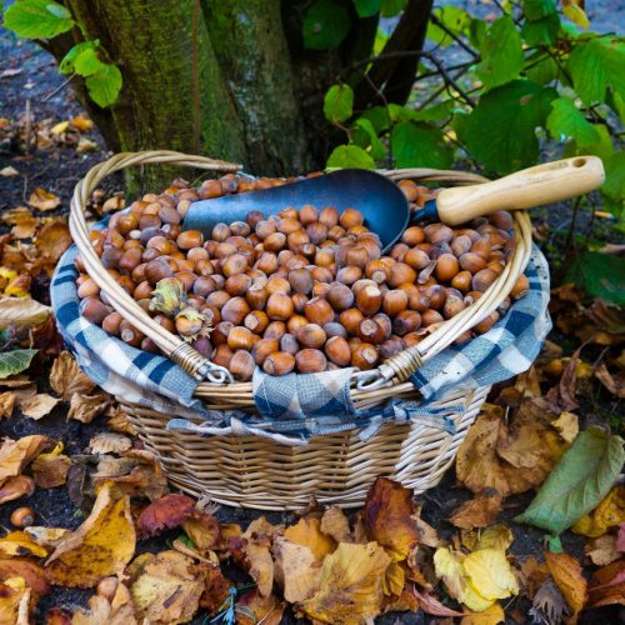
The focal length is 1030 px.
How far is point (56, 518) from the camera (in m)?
0.85
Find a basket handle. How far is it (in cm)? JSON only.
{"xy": [108, 280], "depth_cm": 74.1}
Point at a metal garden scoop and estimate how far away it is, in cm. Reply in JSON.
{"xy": [394, 201], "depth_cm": 87.0}
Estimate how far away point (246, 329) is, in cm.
74.7
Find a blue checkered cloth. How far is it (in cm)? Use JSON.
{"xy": [303, 393], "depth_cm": 69.5}
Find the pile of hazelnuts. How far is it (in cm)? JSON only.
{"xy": [294, 280], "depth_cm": 77.7}
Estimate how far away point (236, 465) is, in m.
0.78
